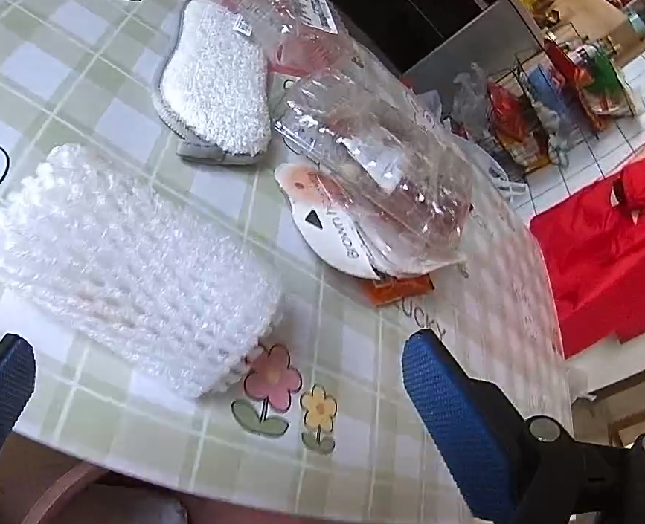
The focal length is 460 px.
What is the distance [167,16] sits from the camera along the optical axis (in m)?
0.298

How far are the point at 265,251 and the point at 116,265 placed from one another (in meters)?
0.131

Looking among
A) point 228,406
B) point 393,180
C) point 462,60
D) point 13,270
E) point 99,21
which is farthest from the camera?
point 462,60

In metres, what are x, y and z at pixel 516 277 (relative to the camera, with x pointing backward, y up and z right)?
(-0.683, -0.032, 0.311)

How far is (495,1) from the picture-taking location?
1.725 m

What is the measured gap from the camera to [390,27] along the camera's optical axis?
192.1cm

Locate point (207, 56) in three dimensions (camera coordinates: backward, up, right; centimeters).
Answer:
(-28.1, 13.9, -7.4)

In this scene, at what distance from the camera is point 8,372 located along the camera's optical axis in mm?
83

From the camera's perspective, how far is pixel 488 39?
5.958ft

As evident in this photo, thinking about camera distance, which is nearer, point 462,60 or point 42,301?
point 42,301

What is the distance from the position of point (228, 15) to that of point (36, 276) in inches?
10.92

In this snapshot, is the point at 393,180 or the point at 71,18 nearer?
the point at 71,18

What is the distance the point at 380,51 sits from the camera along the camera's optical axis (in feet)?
6.636

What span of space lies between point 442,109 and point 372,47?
21.07 inches

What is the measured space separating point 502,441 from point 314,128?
0.920 ft

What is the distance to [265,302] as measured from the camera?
19.1cm

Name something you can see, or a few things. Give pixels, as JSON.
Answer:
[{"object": "white foam net", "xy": [129, 267]}]

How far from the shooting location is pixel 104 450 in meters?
0.160
